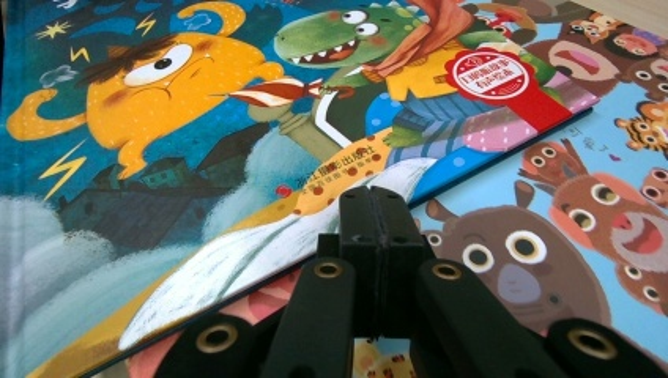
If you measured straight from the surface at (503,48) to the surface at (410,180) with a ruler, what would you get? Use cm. approximately 9.8 cm
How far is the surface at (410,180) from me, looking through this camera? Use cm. approximately 11.5 cm
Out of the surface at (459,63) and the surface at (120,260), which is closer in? the surface at (120,260)
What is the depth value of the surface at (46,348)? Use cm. approximately 8.6 cm
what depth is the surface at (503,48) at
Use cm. approximately 16.4 cm
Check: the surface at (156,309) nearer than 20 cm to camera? yes
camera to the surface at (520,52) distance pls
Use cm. approximately 16.0 cm
